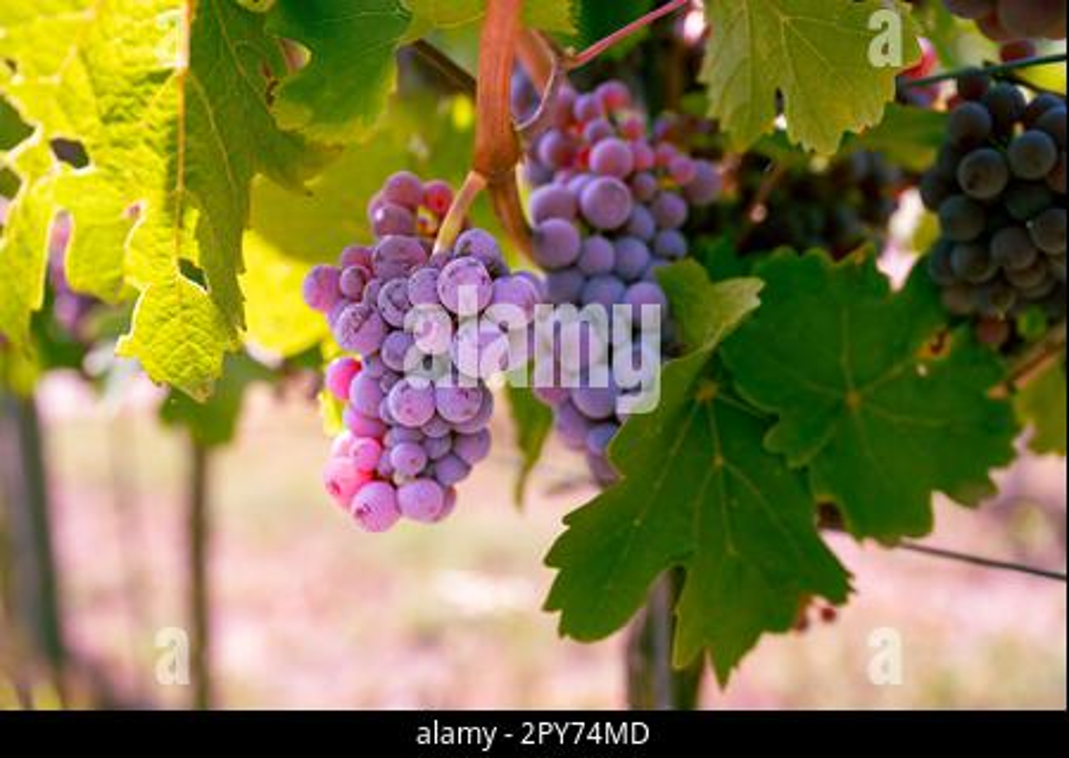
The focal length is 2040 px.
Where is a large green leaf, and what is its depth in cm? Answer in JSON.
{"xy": [694, 507], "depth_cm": 70.0}
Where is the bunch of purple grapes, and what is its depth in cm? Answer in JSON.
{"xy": [609, 238], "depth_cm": 71.7}
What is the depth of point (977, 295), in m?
0.750
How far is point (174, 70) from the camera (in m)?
0.585
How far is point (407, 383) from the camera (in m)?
0.589
